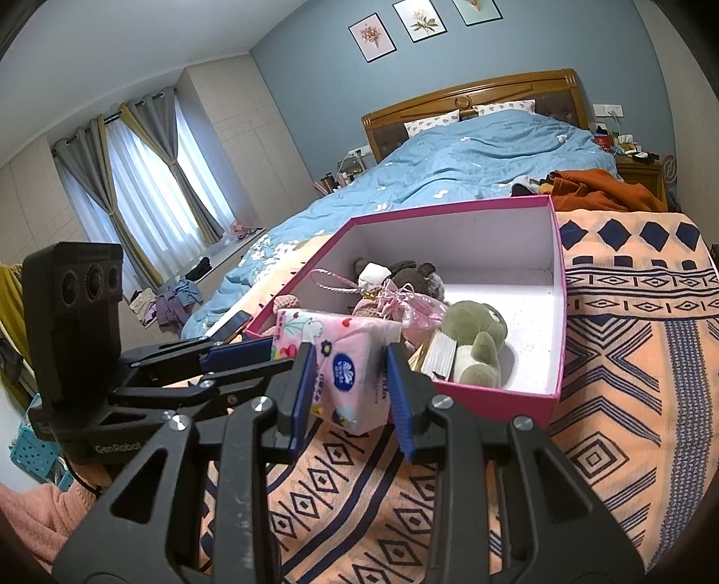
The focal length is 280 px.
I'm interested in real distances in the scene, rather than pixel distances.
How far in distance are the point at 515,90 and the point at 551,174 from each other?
1405 mm

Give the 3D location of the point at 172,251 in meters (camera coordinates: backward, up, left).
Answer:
(-2.211, 0.287, 1.657)

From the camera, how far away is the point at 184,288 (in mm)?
1933

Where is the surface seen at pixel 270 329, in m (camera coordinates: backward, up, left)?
(-0.297, -0.053, 0.087)

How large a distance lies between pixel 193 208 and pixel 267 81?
5.286ft

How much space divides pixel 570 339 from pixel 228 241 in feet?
9.181

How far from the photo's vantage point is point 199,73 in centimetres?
181.3

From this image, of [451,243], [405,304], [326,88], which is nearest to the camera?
[405,304]

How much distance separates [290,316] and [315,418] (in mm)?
188

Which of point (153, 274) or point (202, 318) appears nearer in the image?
point (202, 318)

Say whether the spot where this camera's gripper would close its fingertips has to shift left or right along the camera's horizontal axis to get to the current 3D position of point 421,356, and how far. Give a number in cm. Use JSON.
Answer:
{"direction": "right", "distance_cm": 6.0}

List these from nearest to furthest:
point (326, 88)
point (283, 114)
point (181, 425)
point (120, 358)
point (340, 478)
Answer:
point (181, 425) → point (120, 358) → point (340, 478) → point (326, 88) → point (283, 114)

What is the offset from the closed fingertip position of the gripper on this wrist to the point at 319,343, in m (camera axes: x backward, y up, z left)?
(0.000, 0.007, 0.015)

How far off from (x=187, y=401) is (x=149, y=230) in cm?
264.6

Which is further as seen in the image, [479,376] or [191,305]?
[191,305]

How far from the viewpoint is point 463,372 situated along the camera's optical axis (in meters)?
0.186

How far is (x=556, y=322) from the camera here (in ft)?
0.612

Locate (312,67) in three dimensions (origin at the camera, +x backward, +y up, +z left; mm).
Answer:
(-2013, 2025, 335)

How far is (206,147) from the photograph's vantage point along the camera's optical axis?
225.0 centimetres

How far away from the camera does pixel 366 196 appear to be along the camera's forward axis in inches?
56.11

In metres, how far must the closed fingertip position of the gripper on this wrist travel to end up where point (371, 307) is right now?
0.164

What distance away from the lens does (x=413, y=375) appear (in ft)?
0.312

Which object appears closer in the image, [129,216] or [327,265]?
[327,265]

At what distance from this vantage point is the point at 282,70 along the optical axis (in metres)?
2.184

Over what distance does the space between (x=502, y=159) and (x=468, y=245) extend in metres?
1.125

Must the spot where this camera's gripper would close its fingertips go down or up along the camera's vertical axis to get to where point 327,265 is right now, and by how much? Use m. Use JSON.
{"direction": "up", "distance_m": 0.059}

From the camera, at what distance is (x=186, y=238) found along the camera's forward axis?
2312mm
